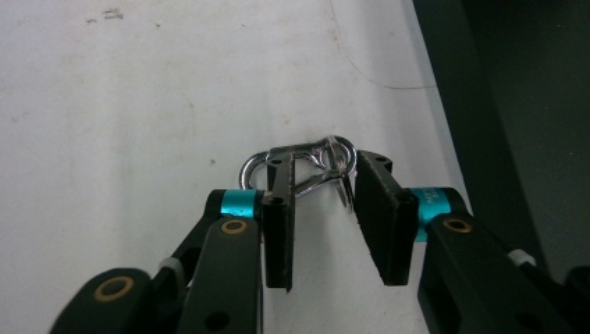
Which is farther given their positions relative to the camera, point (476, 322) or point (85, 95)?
point (85, 95)

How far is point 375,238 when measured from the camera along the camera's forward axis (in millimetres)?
85

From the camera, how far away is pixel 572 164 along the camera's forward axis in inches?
5.38

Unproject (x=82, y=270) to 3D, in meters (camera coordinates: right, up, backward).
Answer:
(-0.083, -0.040, -0.117)

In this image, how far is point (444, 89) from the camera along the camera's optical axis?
133 millimetres

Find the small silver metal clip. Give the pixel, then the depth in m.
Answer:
(302, 167), 0.128 m

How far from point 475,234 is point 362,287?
0.224 ft

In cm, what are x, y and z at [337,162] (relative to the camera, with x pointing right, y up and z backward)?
(1.6, 0.2, -11.1)

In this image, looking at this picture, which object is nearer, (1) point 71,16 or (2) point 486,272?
(2) point 486,272

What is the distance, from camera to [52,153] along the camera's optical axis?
0.409 feet

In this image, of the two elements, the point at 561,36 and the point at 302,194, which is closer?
the point at 302,194

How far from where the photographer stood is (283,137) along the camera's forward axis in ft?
0.43

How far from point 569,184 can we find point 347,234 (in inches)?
4.12

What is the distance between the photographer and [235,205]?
7.9 centimetres

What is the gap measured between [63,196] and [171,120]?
53mm

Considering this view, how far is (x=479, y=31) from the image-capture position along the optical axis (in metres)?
0.15

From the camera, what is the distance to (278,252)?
76mm

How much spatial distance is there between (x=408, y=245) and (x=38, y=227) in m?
0.14
